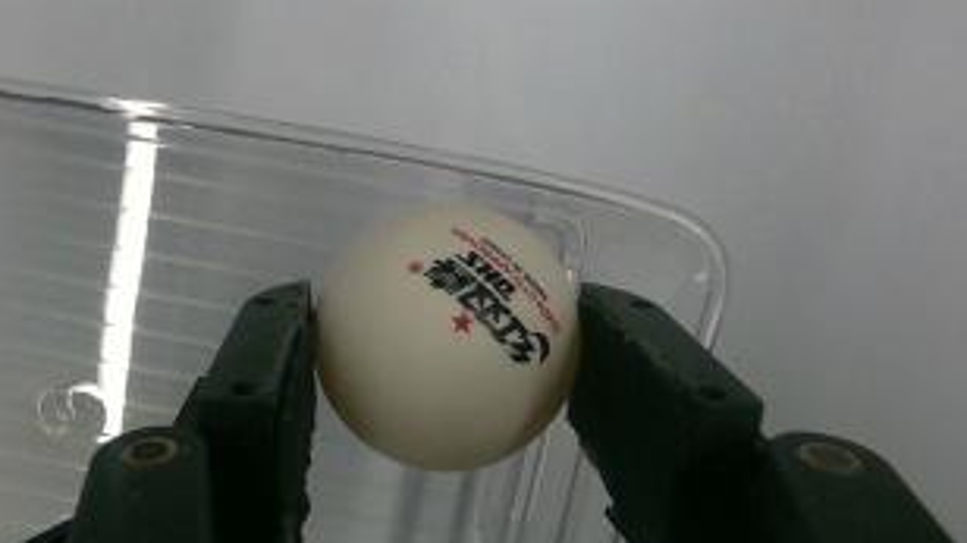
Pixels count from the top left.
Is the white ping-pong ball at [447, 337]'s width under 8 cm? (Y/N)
Y
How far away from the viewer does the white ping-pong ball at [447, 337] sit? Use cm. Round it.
8 cm
